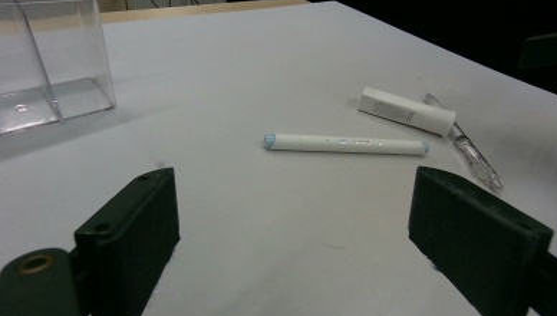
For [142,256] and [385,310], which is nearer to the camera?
[142,256]

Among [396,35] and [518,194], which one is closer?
[518,194]

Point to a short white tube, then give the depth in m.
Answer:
(405, 112), 0.308 m

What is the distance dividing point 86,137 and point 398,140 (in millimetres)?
251

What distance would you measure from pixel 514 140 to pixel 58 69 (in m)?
0.424

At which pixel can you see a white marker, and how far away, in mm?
(346, 144), 261 mm

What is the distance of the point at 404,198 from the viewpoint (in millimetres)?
237

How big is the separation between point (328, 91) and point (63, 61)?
0.244 m

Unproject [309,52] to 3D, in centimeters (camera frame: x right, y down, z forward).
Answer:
(4.1, -14.2, 42.2)

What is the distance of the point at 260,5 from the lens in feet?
1.993

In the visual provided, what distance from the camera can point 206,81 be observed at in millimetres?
317

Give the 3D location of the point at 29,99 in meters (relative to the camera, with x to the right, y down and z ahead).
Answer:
(-0.173, -0.040, 0.211)

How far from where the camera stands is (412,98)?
370 millimetres

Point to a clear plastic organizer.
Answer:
[30, 61]

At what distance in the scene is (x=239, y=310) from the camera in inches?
6.00

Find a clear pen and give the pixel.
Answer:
(470, 148)

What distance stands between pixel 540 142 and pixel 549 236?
361 millimetres

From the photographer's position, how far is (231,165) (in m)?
0.231

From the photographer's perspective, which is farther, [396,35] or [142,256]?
[396,35]

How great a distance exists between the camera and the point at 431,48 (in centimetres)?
51.9

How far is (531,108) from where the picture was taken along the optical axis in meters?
0.405
